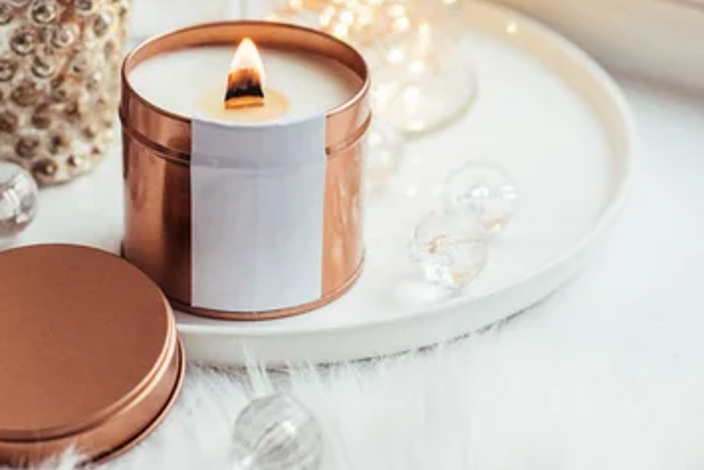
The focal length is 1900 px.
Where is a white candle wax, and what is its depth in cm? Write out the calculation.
Position in the image: (211, 72)
Edge pixels: (131, 82), (359, 86)
Span in the image = √((359 - 131)² + (86 - 82)²) = 228 px
Real span ≈ 7.3 cm
Distance = focal length · real span / span in the image = 1900 · 7.3 / 228 = 60.8 cm
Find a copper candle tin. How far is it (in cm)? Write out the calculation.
Position in the image: (181, 205)
Edge pixels: (197, 312), (276, 22)
Span in the image = √((276 - 197)² + (312 - 22)²) = 301 px
Real span ≈ 9.1 cm
Distance = focal length · real span / span in the image = 1900 · 9.1 / 301 = 57.4 cm
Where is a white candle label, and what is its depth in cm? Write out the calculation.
Position in the image: (256, 215)
Edge pixels: (250, 310), (262, 127)
Span in the image = √((262 - 250)² + (310 - 127)²) = 183 px
Real span ≈ 5.5 cm
Distance = focal length · real span / span in the image = 1900 · 5.5 / 183 = 57.1 cm
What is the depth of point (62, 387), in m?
0.536
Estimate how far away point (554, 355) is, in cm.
58.4
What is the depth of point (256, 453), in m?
0.541
